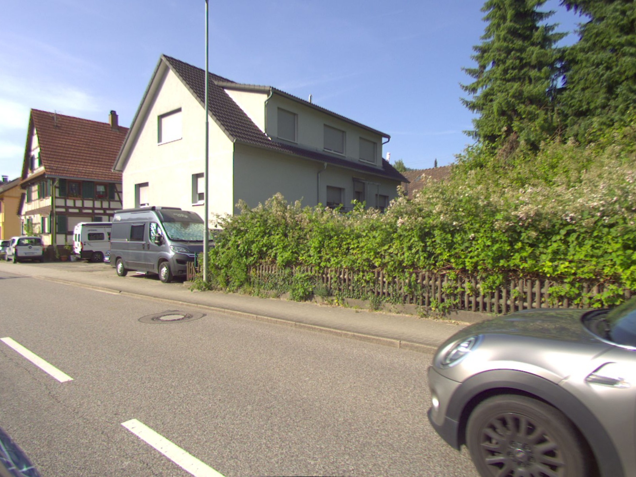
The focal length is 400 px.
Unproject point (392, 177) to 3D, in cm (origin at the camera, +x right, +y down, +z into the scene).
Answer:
(446, -357, 2399)

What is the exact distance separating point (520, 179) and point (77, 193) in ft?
94.8

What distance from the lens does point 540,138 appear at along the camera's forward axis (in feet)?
43.1

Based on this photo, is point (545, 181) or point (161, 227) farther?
point (161, 227)

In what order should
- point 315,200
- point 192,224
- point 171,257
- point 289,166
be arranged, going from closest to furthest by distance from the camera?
1. point 171,257
2. point 192,224
3. point 289,166
4. point 315,200

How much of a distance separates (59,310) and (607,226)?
1056 centimetres

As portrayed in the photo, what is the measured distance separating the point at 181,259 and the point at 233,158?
14.5 ft

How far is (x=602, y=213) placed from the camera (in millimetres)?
5716

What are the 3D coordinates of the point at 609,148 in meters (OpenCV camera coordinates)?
(7.93, -2.40, 10.97)

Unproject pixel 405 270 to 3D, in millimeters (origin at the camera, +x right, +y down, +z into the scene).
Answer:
(1569, 559, 7151)

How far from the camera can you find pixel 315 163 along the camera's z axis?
60.8ft

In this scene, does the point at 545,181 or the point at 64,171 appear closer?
the point at 545,181

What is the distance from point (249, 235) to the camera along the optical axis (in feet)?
32.9

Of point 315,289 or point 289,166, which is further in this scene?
point 289,166

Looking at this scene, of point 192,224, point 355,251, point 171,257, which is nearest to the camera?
point 355,251

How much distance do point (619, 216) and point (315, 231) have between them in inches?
223

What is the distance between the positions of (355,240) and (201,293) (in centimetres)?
475

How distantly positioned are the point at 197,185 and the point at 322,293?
10.1m

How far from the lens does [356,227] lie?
9144mm

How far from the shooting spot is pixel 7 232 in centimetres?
3590

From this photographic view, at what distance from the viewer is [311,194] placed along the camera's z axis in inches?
719

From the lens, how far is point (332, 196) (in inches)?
784

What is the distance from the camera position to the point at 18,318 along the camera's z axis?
26.0 ft
